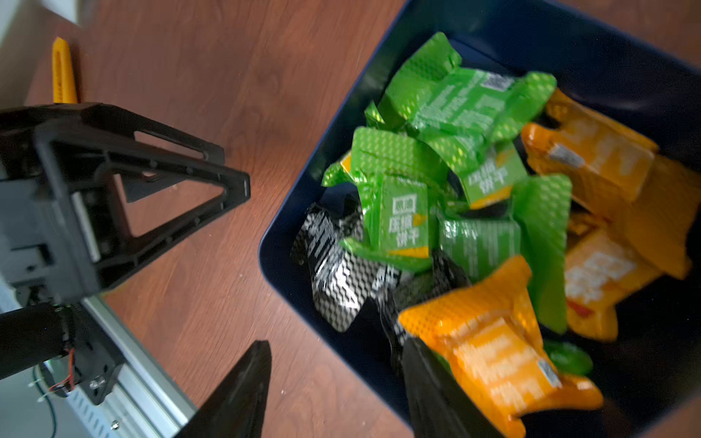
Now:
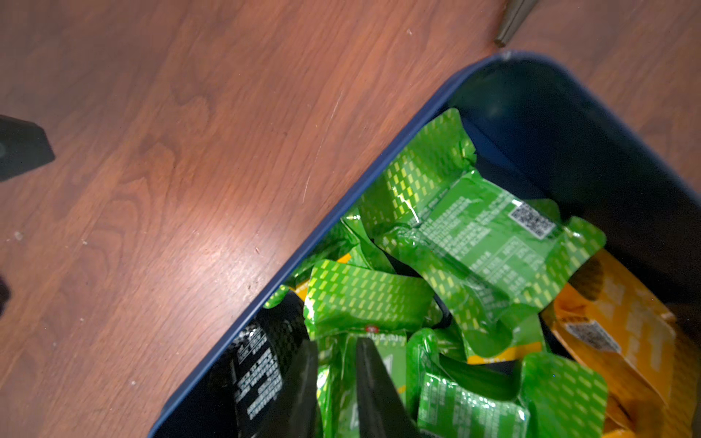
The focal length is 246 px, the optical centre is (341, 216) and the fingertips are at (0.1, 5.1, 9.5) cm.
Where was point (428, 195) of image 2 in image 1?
[425, 94]
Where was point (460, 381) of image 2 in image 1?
[466, 220]
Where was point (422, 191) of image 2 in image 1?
[422, 92]
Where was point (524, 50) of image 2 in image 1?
out of view
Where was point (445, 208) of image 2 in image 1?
[437, 96]
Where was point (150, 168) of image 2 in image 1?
[245, 127]
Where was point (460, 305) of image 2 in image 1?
[451, 155]
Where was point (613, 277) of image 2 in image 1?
[585, 120]
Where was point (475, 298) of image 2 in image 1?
[461, 145]
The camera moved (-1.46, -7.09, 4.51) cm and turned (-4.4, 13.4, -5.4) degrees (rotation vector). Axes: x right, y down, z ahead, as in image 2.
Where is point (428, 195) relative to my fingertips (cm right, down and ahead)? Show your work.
In image 1: (425, 94)
Lens distortion: small, but non-square pixels can throw off triangulation
Depth ≈ 10.8 cm
Right of the camera = (x - centre x) × depth / focal length = (428 - 341) × 10.8 / 246 = 3.8 cm
Down from the camera = (y - centre y) × depth / focal length = (195 - 216) × 10.8 / 246 = -0.9 cm
From the fingertips = (right, down, depth) - fingertips = (3.8, -0.9, 10.8) - (0.1, 5.1, 9.5) = (3.7, -6.0, 1.3) cm
Between the fingers? no
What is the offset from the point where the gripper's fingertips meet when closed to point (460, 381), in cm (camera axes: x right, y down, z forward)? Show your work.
In image 1: (466, 220)
Lens distortion: small
Corrected for the turn = (466, 220) rotated by (4.4, -13.4, 5.4) degrees = (400, 210)
Shift in y = 210 - 381 = -171 px
Pixels from centre = 210 - 216 = -6 px
Depth = (focal length × move down - pixels from centre × move ahead) / shift = (246 × (-7.09) - (-6) × 4.51) / (-171) = (-1744.14 - (-27.06)) / (-171) = -1717.08 / (-171) = 10.0 cm
Right of the camera ≈ 4.9 cm
Down from the camera ≈ 6.3 cm
From the fingertips = (right, down, depth) - fingertips = (4.9, 6.3, 10.0) - (0.1, 5.1, 9.5) = (4.8, 1.2, 0.5) cm
Between the fingers? maybe
